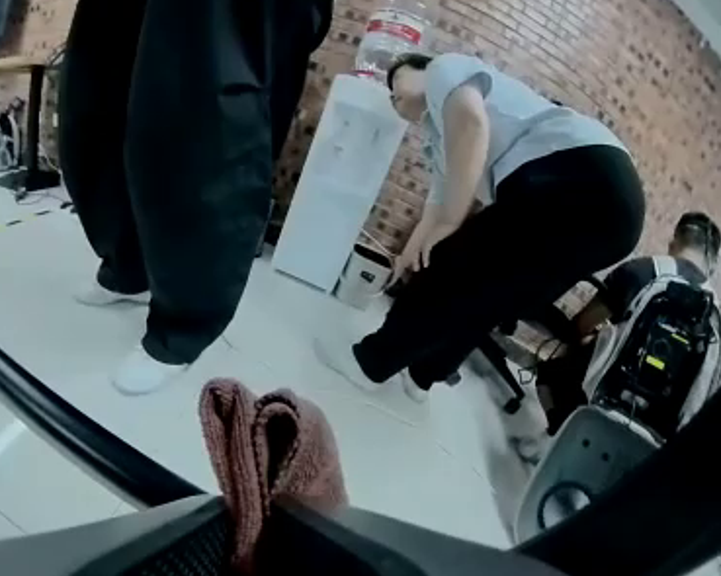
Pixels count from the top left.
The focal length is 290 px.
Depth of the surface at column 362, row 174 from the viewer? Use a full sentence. Measured from the camera, the surface at column 362, row 174 is 113.6 cm away.
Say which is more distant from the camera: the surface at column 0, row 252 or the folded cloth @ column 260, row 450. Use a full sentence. As for the surface at column 0, row 252 and the folded cloth @ column 260, row 450, the farther away is the surface at column 0, row 252.
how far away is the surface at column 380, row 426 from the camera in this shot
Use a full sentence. From the viewpoint of this photo, the surface at column 380, row 426 is 71.7 cm away.
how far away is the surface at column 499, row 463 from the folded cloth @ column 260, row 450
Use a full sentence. The actual distance between the folded cloth @ column 260, row 450 and the surface at column 499, row 463 is close to 101.2 cm.
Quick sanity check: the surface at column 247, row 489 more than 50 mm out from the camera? Yep
